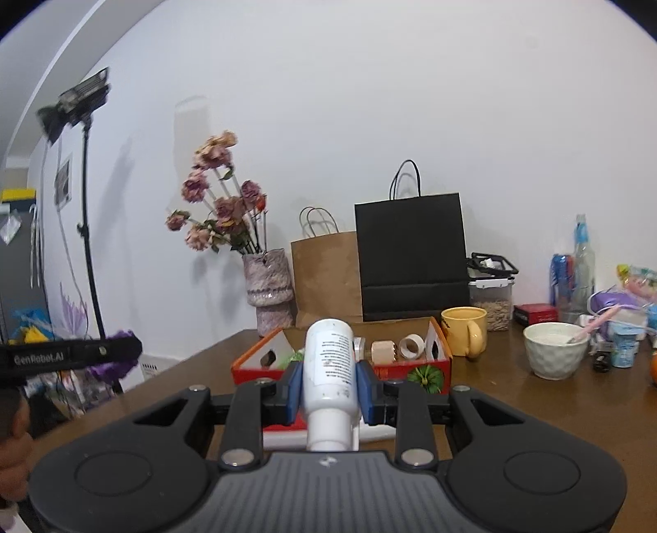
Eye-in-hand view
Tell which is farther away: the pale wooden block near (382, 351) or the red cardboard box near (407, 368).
the pale wooden block
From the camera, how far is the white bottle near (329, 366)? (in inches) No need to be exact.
about 5 in
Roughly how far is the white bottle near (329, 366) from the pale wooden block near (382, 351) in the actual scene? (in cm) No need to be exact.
about 46 cm
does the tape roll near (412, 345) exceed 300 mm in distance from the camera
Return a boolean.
true
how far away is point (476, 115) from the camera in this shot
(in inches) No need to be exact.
about 25 in
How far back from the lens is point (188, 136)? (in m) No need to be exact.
about 0.97 m
